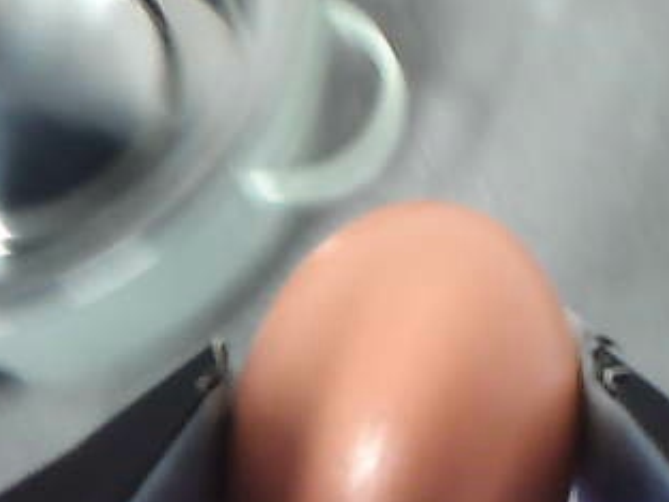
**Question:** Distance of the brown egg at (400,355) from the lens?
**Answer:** 105 millimeters

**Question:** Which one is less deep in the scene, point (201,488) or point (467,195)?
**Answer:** point (201,488)

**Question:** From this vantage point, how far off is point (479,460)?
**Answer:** 101 millimeters

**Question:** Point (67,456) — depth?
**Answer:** 98 millimeters

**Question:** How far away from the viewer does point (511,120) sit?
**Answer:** 436 millimeters

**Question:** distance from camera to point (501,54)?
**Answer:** 443 millimeters

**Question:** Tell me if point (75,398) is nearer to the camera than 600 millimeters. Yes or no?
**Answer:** yes

